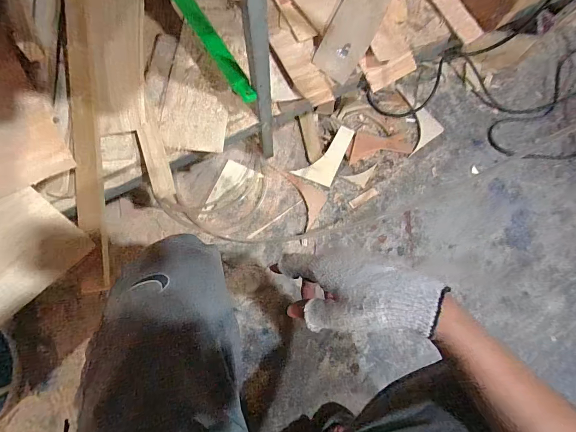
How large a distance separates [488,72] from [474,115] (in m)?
0.139

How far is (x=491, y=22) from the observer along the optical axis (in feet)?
1.946

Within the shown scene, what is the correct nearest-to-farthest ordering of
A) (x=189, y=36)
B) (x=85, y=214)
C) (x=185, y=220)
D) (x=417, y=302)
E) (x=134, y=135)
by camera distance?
(x=417, y=302) < (x=85, y=214) < (x=134, y=135) < (x=189, y=36) < (x=185, y=220)

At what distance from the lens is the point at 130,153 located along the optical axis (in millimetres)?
517

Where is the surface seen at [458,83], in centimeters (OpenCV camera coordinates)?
(41.4, -32.4, 79.4)

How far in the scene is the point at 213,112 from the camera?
534mm

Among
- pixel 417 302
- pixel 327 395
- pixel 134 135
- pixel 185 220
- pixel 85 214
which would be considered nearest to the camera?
pixel 417 302

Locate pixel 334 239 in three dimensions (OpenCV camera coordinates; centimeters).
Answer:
(9.9, 5.1, 69.3)

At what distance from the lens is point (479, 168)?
28.81 inches

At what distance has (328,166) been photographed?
719 millimetres

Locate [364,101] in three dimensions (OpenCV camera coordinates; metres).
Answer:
(0.182, -0.274, 0.768)

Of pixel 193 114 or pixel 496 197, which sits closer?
pixel 193 114

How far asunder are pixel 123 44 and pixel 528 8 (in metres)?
0.801

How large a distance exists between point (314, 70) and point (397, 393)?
49.0 cm

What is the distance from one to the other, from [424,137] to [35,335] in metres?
0.930

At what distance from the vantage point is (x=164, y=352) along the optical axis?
303mm

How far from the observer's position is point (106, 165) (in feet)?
1.669

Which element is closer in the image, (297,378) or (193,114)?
(193,114)

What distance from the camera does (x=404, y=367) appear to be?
0.628 meters

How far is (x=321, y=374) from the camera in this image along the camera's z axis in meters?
0.626

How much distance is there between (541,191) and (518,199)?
6.6 centimetres

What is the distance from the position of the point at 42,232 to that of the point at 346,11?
1.920 feet

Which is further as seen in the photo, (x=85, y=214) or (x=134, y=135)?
(x=134, y=135)
